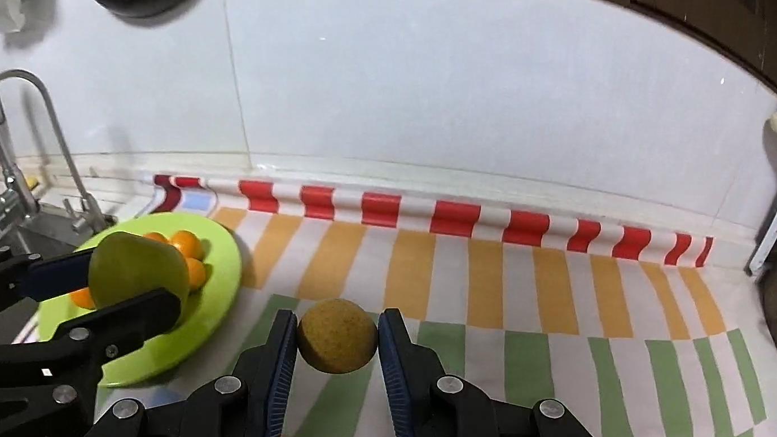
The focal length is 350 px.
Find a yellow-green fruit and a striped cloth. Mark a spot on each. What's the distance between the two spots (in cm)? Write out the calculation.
Yellow-green fruit: at (337, 335), depth ≈ 11.0 cm
Striped cloth: at (474, 305), depth ≈ 26.2 cm
Difference in the image plane ≈ 11.5 cm
Depth difference = 26.2 - 11.0 = 15.2 cm
Distance = √(difference in the image plane² + depth difference²) = √(11.5² + 15.2²) = 19.1 cm
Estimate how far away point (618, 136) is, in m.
0.239
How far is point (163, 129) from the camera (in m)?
0.384
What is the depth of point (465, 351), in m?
0.229
